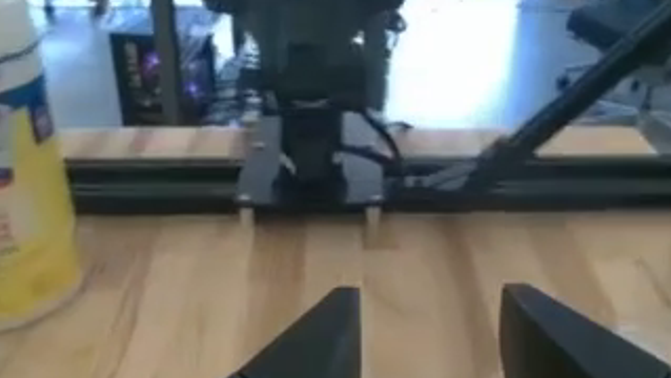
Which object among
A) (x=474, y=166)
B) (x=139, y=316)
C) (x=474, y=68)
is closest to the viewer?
(x=139, y=316)

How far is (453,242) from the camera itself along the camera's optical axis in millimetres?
558

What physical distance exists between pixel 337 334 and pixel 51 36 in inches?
168.02

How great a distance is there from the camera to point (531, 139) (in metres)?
0.569

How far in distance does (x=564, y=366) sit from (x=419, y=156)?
581 millimetres

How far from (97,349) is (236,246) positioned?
141mm

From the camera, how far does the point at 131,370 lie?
43.4cm

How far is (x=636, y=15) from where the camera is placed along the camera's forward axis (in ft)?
7.640

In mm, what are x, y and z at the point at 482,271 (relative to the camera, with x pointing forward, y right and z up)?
(521, 114, -64)

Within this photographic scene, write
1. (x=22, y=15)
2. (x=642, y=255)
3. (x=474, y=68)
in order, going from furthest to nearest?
(x=474, y=68), (x=642, y=255), (x=22, y=15)

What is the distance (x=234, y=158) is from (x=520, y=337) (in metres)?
0.579

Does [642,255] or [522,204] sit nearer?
[642,255]

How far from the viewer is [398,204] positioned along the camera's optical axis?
0.598m

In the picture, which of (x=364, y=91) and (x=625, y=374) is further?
(x=364, y=91)

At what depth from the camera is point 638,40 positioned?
20.65 inches

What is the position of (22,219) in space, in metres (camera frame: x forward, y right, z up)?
(0.449, -0.201, -0.020)

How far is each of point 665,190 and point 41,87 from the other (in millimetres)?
510

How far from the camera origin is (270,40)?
236 mm

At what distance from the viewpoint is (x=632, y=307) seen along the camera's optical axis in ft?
1.565

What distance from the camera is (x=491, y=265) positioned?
526 mm

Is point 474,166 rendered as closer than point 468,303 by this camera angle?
No

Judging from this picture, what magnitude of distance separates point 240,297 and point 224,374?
0.080 meters

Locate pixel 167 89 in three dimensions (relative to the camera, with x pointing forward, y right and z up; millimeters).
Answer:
(1985, -479, 287)
